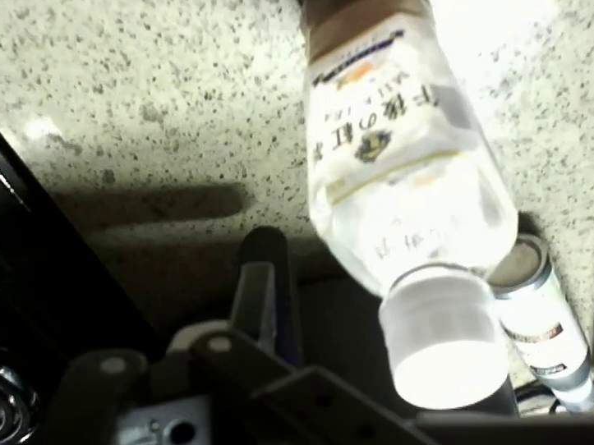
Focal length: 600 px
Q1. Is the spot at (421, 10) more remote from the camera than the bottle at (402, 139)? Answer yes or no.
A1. Yes

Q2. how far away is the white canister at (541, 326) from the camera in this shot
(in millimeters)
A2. 414 millimeters

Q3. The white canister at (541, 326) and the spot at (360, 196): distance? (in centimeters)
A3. 28.0 centimeters

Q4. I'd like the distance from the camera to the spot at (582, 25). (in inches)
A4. 12.4 inches

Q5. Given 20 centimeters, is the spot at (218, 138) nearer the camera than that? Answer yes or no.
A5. No

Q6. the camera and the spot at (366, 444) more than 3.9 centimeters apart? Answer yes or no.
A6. Yes

